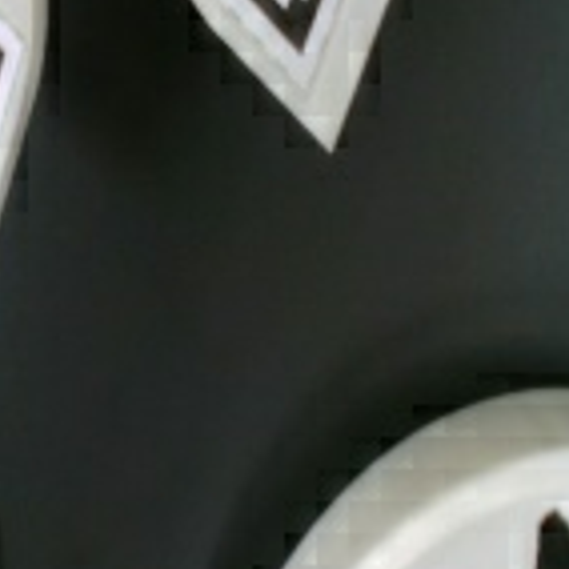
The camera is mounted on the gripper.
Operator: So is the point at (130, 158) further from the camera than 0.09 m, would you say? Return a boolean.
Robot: true
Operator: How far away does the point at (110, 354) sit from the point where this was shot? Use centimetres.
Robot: 16.0
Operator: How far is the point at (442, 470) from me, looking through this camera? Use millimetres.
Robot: 161
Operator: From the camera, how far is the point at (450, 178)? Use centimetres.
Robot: 16.2
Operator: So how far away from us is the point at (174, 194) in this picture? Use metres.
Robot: 0.154
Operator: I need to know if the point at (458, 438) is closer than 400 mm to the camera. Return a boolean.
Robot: true
